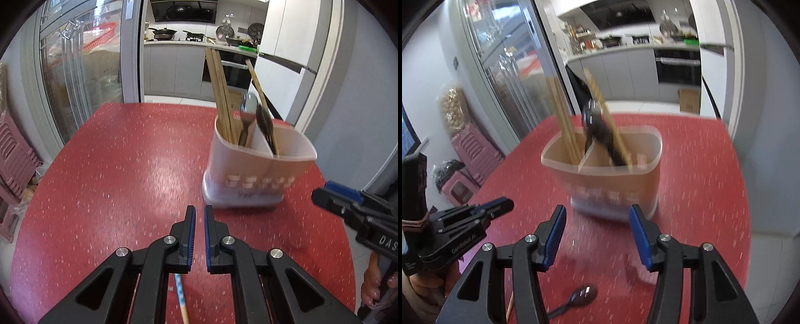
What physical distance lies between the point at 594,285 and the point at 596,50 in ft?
7.786

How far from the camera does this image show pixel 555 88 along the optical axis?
21.2 cm

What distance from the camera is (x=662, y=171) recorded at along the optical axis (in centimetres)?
29.7

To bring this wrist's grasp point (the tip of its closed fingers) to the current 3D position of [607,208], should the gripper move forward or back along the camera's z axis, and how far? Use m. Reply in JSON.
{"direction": "forward", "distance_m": 0.090}

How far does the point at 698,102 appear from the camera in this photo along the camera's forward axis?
49.37 inches

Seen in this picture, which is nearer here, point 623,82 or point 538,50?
point 538,50

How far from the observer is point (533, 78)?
0.668 metres

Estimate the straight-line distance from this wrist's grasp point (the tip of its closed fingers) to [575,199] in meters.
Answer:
0.117

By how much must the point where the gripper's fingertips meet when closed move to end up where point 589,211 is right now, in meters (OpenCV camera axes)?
(-0.014, 0.032, 0.122)

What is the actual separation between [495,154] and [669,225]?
1623 millimetres

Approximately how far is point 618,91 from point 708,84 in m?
1.435

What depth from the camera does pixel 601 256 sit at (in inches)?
8.34

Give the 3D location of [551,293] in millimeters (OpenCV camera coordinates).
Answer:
(-72, 194, 176)

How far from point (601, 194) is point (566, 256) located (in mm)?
129

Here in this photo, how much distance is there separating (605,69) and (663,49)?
2.755 ft

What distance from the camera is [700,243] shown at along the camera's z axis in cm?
17.7

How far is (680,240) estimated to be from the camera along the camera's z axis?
193 millimetres

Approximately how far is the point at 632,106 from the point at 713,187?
1.808 metres

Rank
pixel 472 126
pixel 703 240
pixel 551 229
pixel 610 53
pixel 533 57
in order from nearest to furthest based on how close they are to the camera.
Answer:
pixel 551 229, pixel 703 240, pixel 533 57, pixel 472 126, pixel 610 53

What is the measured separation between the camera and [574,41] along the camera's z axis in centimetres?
173.6

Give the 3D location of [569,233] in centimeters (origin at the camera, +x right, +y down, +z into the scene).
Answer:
(-4.9, 11.3, 25.2)

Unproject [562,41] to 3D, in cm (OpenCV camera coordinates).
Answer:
(-53.0, -199.5, 168.9)

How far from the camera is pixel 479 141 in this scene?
113.1 centimetres

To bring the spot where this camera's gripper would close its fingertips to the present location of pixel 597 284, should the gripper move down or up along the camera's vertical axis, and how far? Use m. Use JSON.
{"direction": "down", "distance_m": 0.130}

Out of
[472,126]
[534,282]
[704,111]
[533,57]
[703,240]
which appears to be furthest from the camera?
[472,126]

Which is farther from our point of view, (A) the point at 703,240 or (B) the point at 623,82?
(B) the point at 623,82
